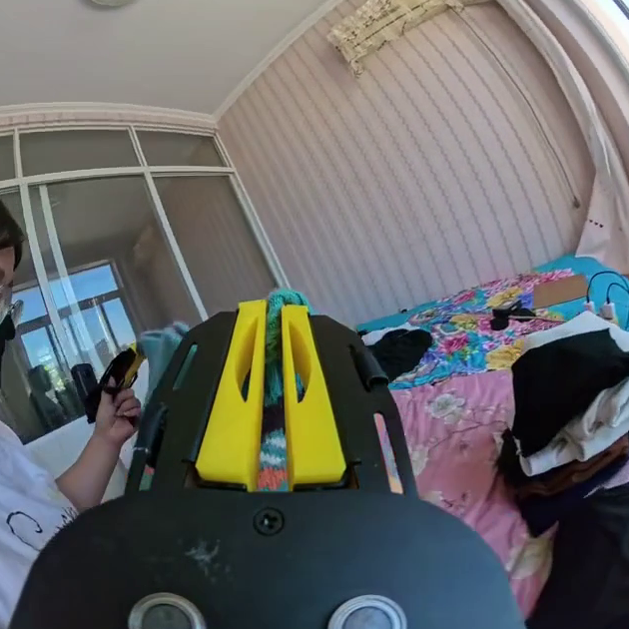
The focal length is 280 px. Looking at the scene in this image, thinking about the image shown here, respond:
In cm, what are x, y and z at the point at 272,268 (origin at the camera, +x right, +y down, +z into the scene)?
(-42.6, -46.8, 277.9)

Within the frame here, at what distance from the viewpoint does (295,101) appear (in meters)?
2.157

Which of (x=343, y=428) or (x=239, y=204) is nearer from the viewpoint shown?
(x=343, y=428)

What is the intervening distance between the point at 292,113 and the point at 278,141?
306 mm

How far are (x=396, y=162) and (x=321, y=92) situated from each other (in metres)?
0.956

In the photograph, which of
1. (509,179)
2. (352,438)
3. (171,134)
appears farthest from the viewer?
(171,134)

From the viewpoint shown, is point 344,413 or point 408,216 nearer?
point 344,413

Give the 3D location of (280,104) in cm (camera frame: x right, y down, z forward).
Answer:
(-26.7, -202.4, 224.0)

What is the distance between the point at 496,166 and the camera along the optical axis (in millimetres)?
1562

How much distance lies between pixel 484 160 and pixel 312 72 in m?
1.677

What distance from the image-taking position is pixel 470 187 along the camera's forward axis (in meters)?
1.712

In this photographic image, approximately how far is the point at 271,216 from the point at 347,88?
141.0 centimetres

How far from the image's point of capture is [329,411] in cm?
7.4

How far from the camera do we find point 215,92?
233.3cm

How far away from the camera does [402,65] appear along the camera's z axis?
5.246 feet

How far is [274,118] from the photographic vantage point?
2.317 metres

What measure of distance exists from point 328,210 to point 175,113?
6.755 ft

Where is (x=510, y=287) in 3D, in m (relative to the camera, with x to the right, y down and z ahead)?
(1.261, -0.158, 1.570)

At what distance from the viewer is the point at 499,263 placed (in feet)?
5.849

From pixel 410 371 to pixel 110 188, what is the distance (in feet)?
8.695

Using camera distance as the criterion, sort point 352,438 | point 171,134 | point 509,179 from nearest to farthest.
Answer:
point 352,438, point 509,179, point 171,134

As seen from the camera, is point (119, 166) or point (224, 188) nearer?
point (119, 166)

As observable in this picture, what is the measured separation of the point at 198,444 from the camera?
2.45 inches
